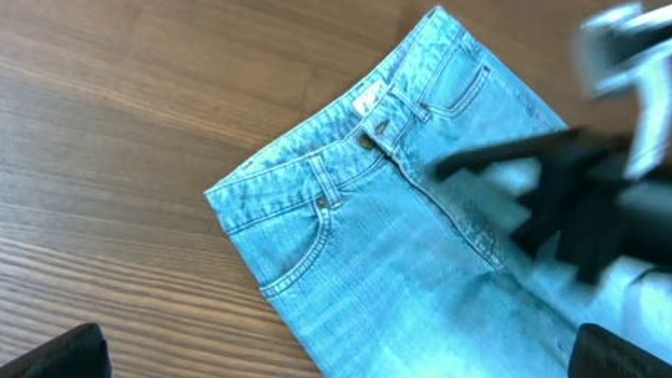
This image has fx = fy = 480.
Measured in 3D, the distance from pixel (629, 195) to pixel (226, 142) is three hundred ten millimetres.
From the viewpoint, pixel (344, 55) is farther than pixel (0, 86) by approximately one hundred twenty-three millimetres.
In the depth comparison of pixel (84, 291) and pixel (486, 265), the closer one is pixel (84, 291).
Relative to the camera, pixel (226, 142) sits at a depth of four hundred twenty millimetres.
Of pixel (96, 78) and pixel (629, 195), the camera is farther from pixel (96, 78).
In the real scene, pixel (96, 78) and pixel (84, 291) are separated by one hundred seventy millimetres, point to point.
